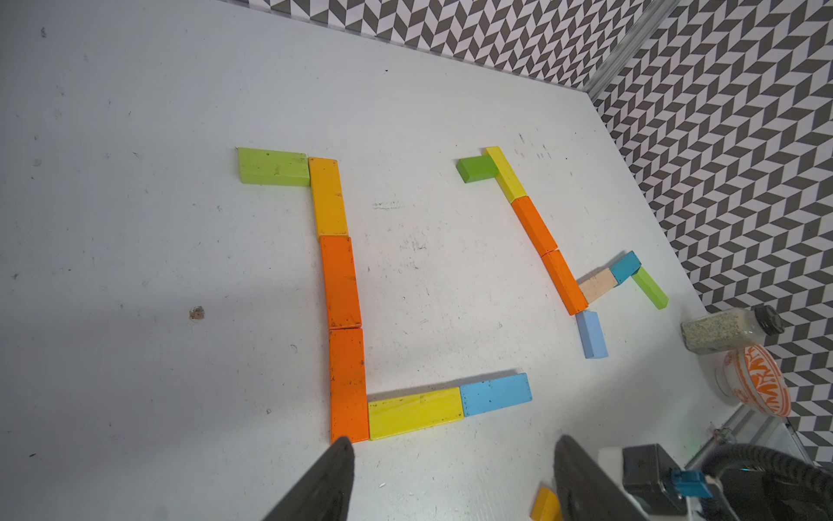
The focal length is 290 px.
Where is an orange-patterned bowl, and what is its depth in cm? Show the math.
Location: (758, 378)
Opposite edges: (743, 403), (775, 362)
Size in the image = sqrt((775 - 743)^2 + (403 - 362)^2) = 52 px
Physical size ≈ 7.9 cm
Depth = focal length * physical size / size in the image = 290 * 7.9 / 52 = 44.1 cm
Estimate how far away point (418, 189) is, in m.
0.38
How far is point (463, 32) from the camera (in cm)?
50.2
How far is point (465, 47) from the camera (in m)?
0.53
